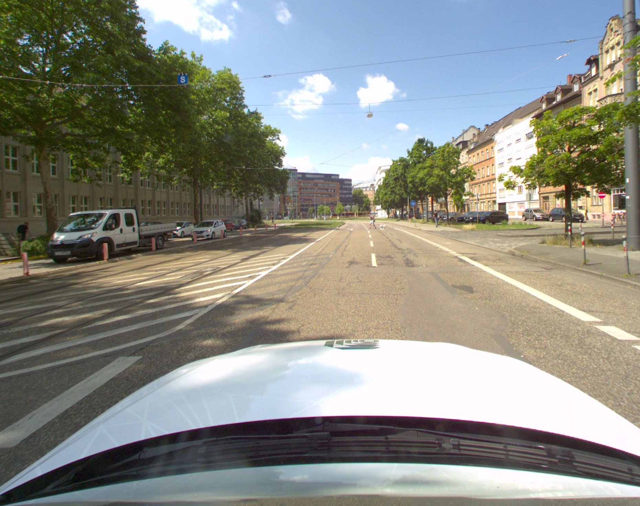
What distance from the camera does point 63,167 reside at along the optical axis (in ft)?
102

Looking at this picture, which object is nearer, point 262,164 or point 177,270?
point 177,270

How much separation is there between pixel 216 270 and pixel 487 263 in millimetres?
8299

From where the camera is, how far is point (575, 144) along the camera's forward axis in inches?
436

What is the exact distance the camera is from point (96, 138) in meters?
21.6

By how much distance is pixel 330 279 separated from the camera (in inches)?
325

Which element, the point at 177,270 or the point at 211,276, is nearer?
the point at 211,276

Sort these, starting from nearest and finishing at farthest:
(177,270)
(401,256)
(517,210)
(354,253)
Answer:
(177,270), (401,256), (354,253), (517,210)

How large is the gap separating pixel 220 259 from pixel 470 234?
58.1 feet

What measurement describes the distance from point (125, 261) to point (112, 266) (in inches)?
56.5

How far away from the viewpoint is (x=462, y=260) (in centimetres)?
1089

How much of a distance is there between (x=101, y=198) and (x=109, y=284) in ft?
107

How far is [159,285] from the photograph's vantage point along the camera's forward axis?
8.44 metres

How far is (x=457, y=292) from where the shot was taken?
6511 millimetres

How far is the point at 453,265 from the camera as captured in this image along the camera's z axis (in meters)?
9.96

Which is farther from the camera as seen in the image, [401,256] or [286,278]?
[401,256]

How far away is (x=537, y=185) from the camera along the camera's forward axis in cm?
1326

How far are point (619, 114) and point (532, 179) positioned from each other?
4.54 m

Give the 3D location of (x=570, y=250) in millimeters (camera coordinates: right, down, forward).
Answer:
(9106, -78, 11464)

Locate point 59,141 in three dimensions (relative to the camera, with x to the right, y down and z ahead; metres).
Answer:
(-14.09, -6.05, 18.80)

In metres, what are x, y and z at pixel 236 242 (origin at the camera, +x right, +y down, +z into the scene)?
(-5.29, -0.71, 21.94)

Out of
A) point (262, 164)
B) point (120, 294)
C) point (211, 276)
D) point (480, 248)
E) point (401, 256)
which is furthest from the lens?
point (262, 164)

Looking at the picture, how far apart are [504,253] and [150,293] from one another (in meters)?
11.9
